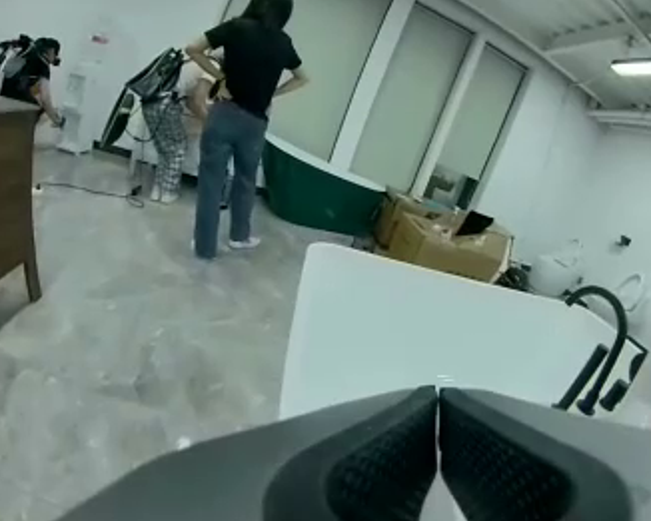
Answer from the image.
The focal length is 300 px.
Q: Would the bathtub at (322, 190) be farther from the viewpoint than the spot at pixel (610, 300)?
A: Yes.
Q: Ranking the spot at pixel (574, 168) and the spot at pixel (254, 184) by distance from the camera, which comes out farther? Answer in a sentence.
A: The spot at pixel (574, 168) sits farther back.
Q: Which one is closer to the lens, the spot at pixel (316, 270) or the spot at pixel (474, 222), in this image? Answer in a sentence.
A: The closer one is the spot at pixel (316, 270).
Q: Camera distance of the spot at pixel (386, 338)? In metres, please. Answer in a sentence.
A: I'd estimate 0.76 m.
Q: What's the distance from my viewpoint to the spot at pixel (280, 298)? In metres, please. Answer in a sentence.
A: I'd say 1.78 m.
